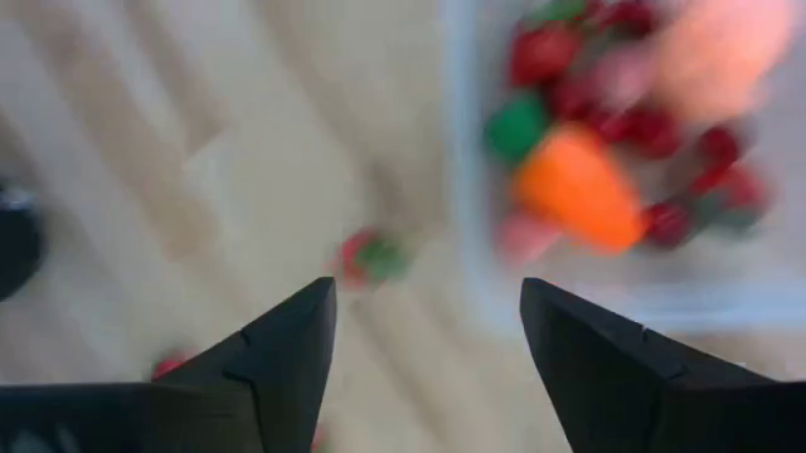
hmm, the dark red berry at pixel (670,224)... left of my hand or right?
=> right
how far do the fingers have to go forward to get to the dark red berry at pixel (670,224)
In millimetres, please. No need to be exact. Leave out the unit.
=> 104
